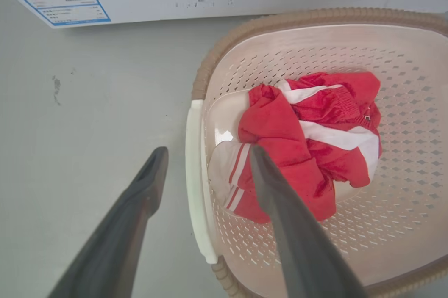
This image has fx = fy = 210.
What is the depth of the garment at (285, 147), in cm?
27.8
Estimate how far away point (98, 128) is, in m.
0.318
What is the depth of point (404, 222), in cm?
25.2
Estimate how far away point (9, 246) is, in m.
0.307
